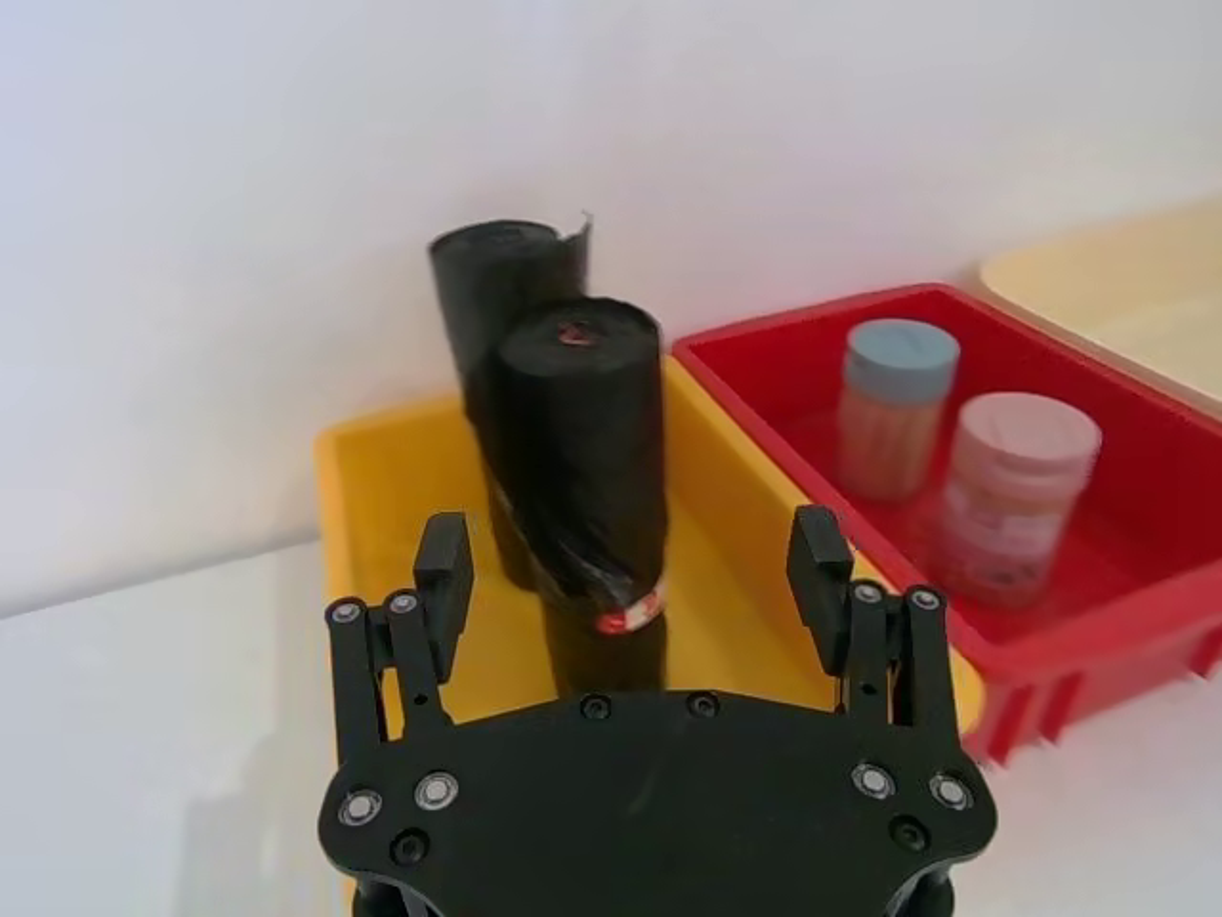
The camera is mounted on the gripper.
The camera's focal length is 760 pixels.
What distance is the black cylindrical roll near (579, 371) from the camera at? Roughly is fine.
~0.19 m
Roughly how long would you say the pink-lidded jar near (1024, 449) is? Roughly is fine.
~0.09 m
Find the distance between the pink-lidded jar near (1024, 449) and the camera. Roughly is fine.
~0.28 m
